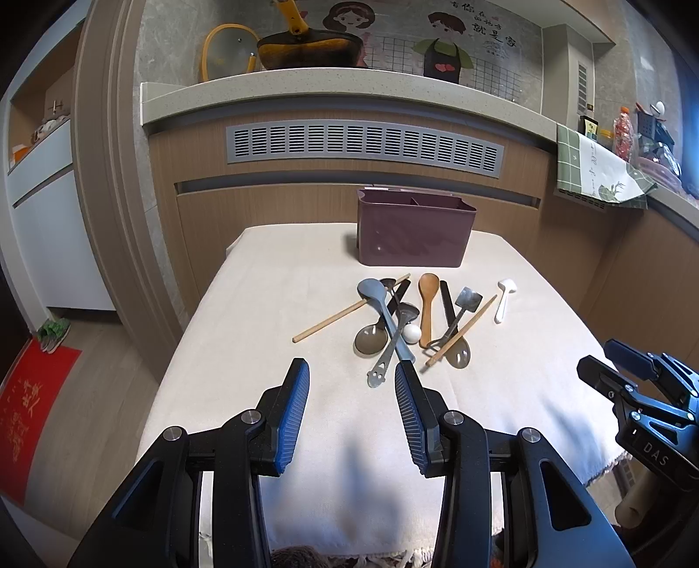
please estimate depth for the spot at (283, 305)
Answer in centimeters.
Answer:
33.4 cm
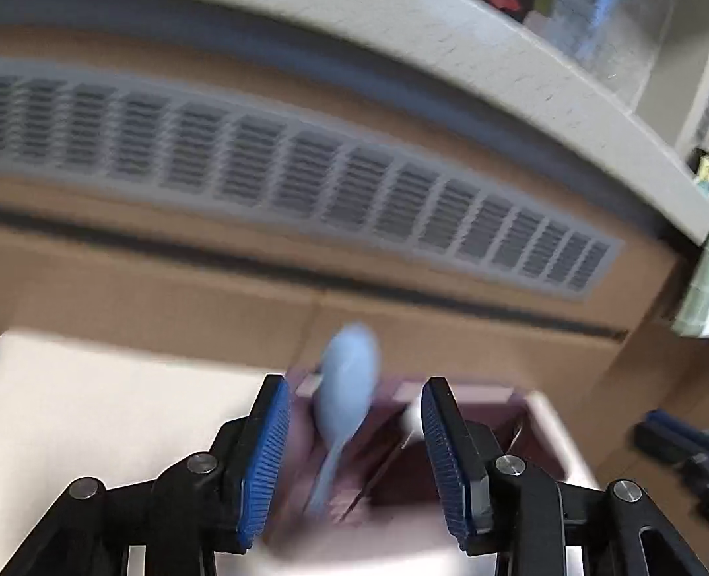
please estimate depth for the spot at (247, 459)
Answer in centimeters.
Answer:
8.0 cm
